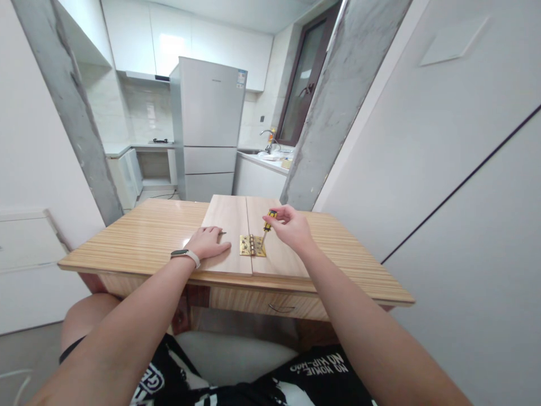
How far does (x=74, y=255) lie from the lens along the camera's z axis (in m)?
0.366

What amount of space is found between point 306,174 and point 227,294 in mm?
788

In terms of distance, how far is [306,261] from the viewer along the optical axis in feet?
1.201

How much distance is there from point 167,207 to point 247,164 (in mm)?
1145

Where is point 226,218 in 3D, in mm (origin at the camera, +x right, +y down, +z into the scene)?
(-168, 79, 658)

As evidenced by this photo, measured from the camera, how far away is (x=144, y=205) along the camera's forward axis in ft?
2.209

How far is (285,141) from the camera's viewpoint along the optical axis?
2332mm

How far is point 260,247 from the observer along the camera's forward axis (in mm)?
530

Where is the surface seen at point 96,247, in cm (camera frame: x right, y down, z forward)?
(-48.7, 16.8, 40.2)

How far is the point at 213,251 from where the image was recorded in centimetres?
43.7

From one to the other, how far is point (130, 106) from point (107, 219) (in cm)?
262.9

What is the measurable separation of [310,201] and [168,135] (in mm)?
2451

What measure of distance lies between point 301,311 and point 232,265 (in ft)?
0.860

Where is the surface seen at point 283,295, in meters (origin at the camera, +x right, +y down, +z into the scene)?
(0.028, 0.300, 0.459)

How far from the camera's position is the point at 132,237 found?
0.473m

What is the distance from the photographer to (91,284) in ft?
1.384

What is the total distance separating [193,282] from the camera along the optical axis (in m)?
0.402
